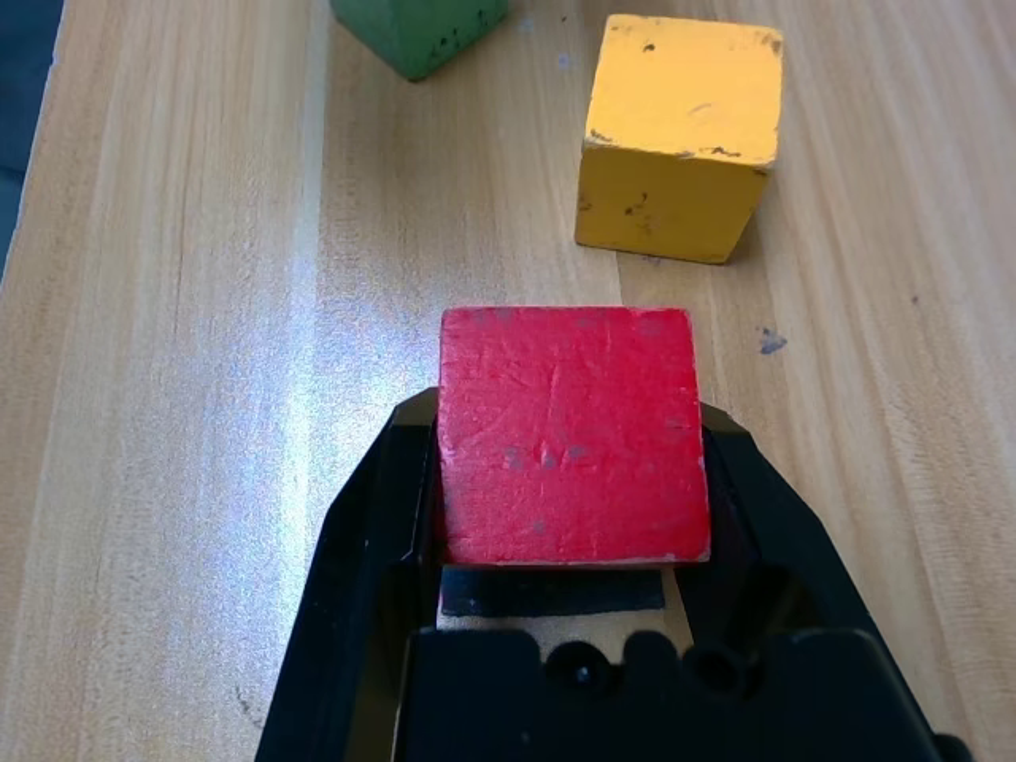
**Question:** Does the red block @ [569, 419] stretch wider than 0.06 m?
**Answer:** No.

